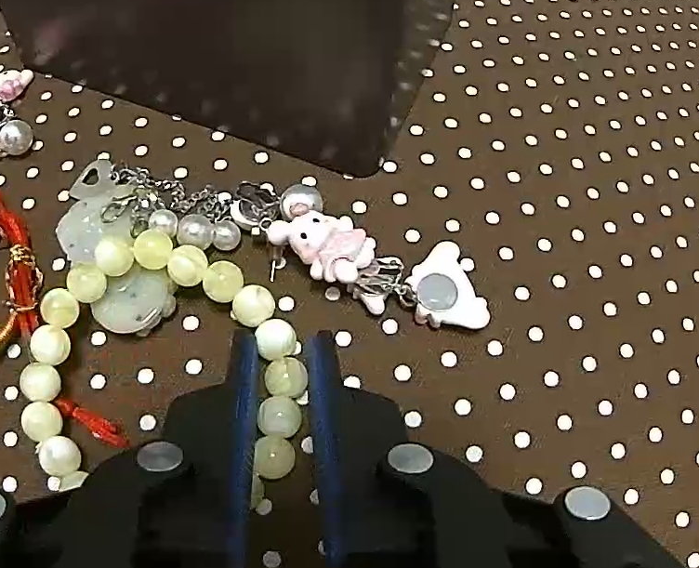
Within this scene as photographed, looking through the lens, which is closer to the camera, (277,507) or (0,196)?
(277,507)

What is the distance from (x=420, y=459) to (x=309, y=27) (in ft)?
0.31

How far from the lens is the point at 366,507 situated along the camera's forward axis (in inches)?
2.95

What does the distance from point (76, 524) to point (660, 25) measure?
0.27m

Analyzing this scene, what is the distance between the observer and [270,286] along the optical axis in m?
0.14

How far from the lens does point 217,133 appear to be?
0.17m

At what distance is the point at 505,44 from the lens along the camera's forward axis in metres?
0.19

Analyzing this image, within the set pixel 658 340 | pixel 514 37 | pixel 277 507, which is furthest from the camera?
pixel 514 37

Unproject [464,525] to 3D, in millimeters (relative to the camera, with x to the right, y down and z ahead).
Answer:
(15, 31, 68)

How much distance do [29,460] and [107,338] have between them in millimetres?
37

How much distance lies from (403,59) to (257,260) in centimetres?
6.3

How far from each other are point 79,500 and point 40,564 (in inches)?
0.44

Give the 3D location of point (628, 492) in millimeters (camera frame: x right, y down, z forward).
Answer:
(68, 52, 122)

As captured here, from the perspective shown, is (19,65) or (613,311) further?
(19,65)

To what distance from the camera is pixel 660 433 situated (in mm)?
129

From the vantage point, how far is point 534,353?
13.9cm

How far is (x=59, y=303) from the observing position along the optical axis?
0.12 meters

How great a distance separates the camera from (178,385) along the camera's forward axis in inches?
5.12

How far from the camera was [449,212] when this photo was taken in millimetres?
158

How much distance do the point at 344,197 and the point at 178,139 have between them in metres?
0.05

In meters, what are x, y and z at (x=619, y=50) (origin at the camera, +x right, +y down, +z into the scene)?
(0.112, -0.089, 0.199)

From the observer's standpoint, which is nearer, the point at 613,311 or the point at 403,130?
the point at 613,311

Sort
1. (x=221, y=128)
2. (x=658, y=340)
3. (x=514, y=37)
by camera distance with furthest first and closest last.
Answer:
1. (x=514, y=37)
2. (x=221, y=128)
3. (x=658, y=340)
